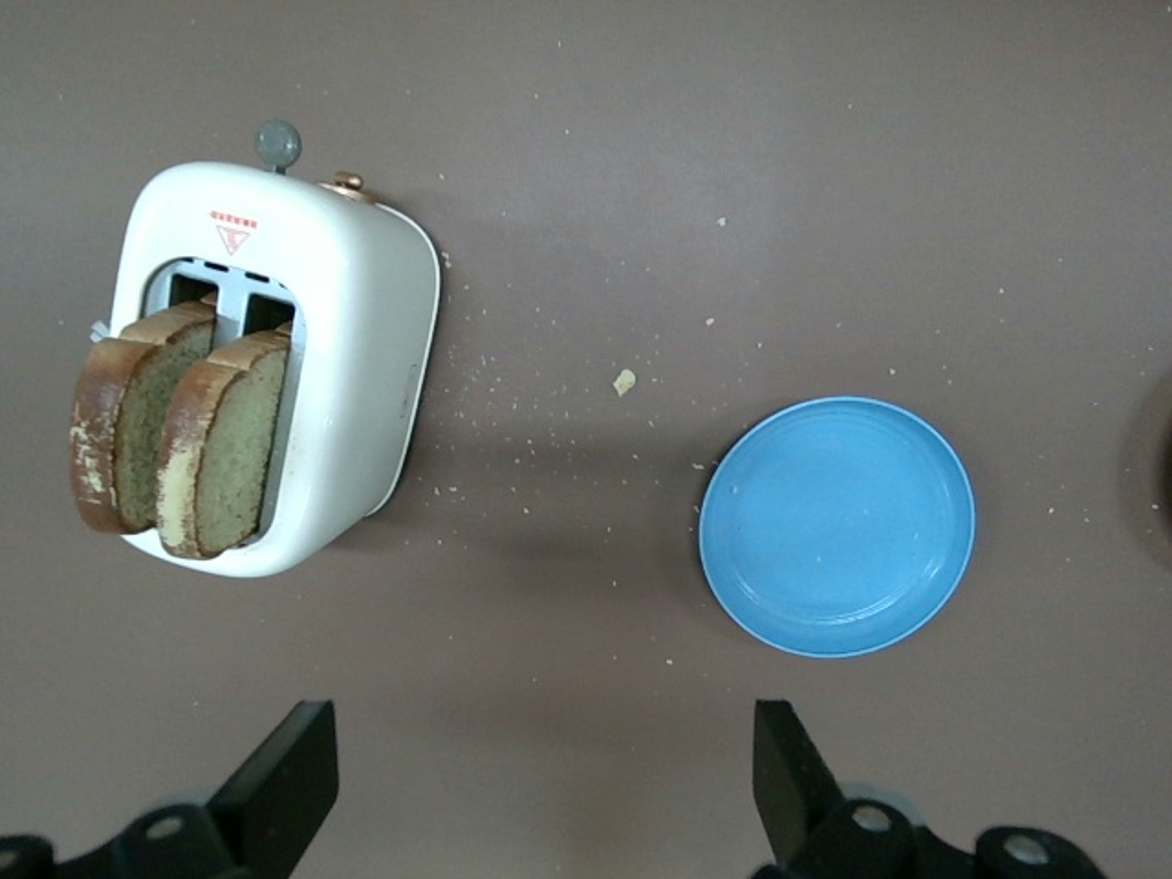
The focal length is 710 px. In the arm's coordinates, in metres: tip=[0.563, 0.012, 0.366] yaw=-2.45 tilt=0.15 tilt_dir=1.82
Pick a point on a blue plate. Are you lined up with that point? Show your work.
Blue plate: pixel (835, 517)
Going straight down, the gripper lands at: (609, 420)
Error right in the picture ≈ 0.167 m
Error up in the picture ≈ -0.074 m
Picture right, in the arm's axes = (cos(yaw), sin(yaw)) = (cos(-2.45), sin(-2.45)) = (-0.770, -0.638)
Picture up, in the arm's axes = (-sin(yaw), cos(yaw)) = (0.638, -0.770)
Move = error right · picture right + error up · picture up = 0.167 · (-0.770, -0.638) + (-0.074) · (0.638, -0.770) = (-0.176, -0.050) m
Goal = tip + move = (0.563, 0.012) + (-0.176, -0.050) = (0.387, -0.038) m
Length of the move = √((-0.176)² + (-0.050)²) = 0.183 m
Lined up (within 0.02 m)? 0.183 ≥ 0.02, so no
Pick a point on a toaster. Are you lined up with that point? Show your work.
Toaster: pixel (315, 257)
Going straight down, the gripper lands at: (609, 420)
Error right in the picture ≈ -0.139 m
Error up in the picture ≈ 0.115 m
Picture right, in the arm's axes = (cos(yaw), sin(yaw)) = (cos(-2.45), sin(-2.45)) = (-0.770, -0.638)
Picture up, in the arm's axes = (-sin(yaw), cos(yaw)) = (0.638, -0.770)
Move = error right · picture right + error up · picture up = -0.139 · (-0.770, -0.638) + 0.115 · (0.638, -0.770) = (0.180, 0.000) m
Goal = tip + move = (0.563, 0.012) + (0.180, 0.000) = (0.743, 0.012) m
Length of the move = √(0.180² + 0.000²) = 0.180 m
Lined up (within 0.02 m)? 0.180 ≥ 0.02, so no
